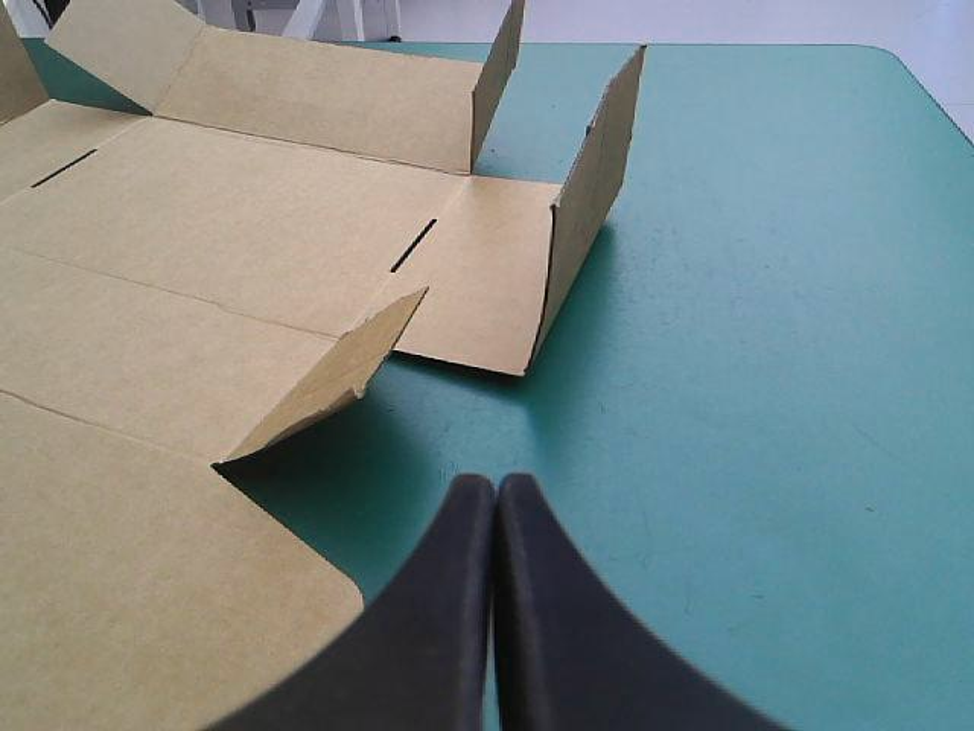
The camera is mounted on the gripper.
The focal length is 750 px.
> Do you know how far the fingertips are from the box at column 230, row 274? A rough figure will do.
approximately 14in
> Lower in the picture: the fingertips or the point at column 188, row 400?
the fingertips
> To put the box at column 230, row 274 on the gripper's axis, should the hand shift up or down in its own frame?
down
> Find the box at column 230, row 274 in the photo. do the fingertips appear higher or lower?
lower
